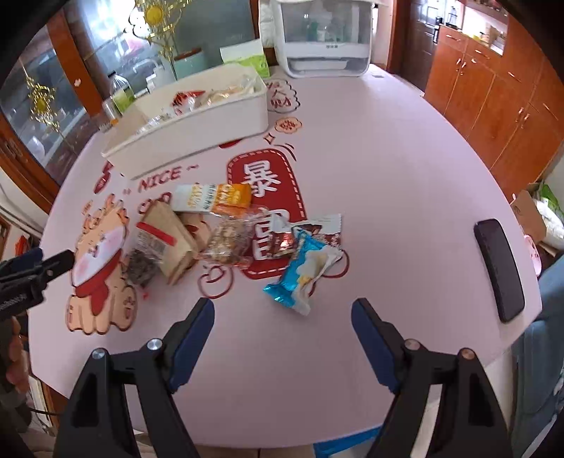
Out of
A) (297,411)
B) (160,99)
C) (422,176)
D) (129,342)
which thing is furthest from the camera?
(160,99)

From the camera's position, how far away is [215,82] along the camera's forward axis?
394 mm

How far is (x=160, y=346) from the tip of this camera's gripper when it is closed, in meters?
0.08

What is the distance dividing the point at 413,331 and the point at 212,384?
22.0 centimetres

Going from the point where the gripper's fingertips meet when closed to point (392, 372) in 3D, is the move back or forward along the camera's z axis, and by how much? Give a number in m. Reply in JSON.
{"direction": "back", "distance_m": 0.068}

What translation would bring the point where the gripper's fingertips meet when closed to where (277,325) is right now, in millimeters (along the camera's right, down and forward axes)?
(-7, 47, 76)

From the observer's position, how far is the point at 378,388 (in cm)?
16.5

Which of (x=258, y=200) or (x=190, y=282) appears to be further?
(x=258, y=200)

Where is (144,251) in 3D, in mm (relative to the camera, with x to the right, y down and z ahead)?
(-180, 11, 239)

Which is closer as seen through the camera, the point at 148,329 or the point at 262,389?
the point at 262,389

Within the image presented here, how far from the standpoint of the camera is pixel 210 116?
274 mm

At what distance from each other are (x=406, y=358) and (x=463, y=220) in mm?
290

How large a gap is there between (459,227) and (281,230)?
25.6cm

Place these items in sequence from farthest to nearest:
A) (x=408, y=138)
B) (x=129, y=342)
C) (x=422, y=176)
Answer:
(x=408, y=138) > (x=422, y=176) > (x=129, y=342)

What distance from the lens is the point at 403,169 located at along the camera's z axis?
282 millimetres

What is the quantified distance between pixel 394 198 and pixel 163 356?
0.29 m

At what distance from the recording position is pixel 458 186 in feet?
0.86

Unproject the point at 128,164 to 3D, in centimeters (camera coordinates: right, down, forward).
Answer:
(-27.4, -13.9, 29.2)

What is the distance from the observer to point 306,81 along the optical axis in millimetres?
441

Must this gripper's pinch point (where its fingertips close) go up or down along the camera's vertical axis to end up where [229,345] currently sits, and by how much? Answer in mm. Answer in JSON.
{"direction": "down", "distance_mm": 70}

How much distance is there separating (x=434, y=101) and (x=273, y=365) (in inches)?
92.00

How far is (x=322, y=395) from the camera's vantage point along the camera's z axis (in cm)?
16.9

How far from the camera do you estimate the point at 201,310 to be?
0.10m

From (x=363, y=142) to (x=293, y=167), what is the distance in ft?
0.44

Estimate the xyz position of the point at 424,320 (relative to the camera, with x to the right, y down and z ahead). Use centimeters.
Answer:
(15.6, 8.6, 18.9)

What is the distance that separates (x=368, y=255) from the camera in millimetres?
229
